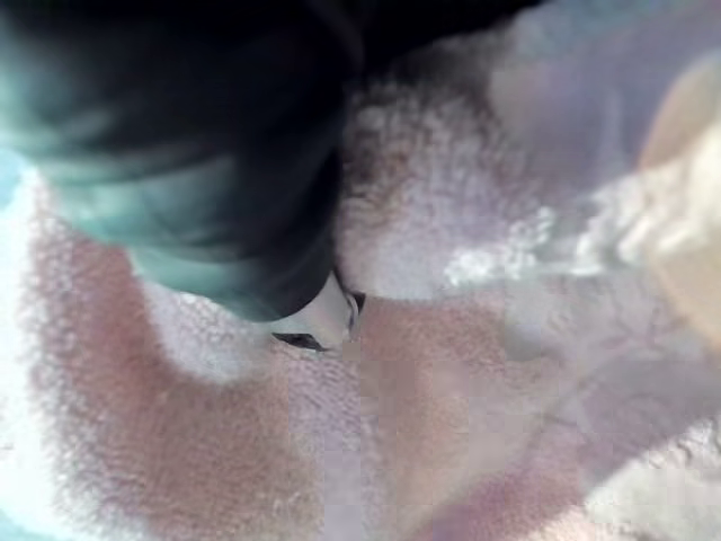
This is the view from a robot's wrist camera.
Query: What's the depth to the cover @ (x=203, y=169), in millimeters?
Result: 44 mm
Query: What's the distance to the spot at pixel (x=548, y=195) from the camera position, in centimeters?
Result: 8.5 cm
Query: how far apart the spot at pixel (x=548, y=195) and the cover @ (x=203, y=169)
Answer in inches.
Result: 3.1 in
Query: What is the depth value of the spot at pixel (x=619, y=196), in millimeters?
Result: 91 mm
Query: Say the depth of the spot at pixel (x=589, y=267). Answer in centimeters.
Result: 11.0 cm
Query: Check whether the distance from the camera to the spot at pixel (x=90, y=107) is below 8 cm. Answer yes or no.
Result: Yes
